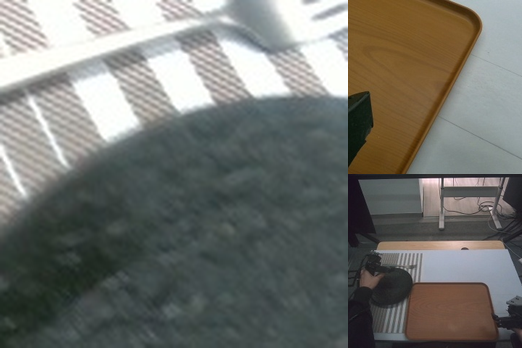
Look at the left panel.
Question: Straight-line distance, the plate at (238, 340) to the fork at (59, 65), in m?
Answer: 0.081 m.

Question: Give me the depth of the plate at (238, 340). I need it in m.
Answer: 0.133 m.

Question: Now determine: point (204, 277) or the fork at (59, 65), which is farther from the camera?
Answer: The fork at (59, 65).

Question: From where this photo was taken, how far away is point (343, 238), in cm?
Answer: 14.8 cm.

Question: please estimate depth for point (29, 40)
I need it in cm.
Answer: 15.7 cm.

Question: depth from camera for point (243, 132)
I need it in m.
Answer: 0.141 m.

